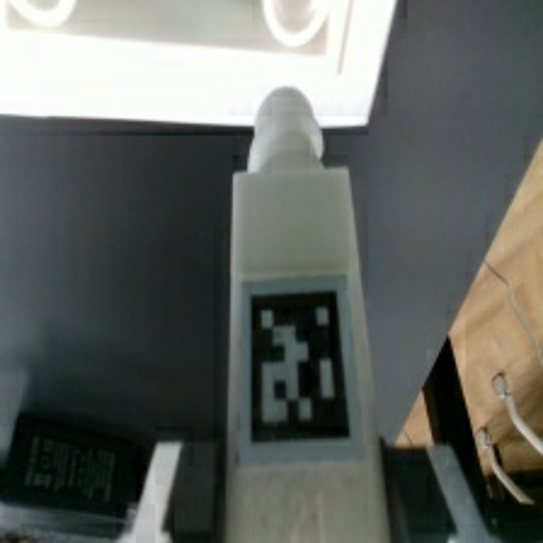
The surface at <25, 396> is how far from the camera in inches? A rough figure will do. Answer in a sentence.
The surface at <25, 396> has a depth from the camera of 14 inches.
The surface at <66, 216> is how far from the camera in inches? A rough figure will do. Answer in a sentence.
The surface at <66, 216> has a depth from the camera of 10 inches.
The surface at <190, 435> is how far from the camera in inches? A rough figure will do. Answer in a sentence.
The surface at <190, 435> has a depth from the camera of 17 inches.
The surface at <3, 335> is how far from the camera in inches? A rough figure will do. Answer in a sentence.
The surface at <3, 335> has a depth from the camera of 12 inches.
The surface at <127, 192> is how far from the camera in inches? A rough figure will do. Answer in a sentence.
The surface at <127, 192> has a depth from the camera of 10 inches.
